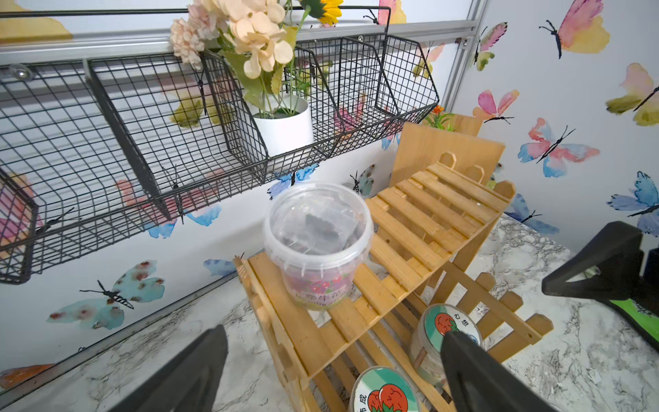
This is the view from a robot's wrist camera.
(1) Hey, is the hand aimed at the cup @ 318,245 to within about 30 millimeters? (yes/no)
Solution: yes
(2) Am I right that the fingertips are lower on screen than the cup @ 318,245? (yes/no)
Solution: yes
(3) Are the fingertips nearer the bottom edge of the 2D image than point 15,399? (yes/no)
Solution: no
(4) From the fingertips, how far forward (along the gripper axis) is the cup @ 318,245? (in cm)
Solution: approximately 4.5 centimeters
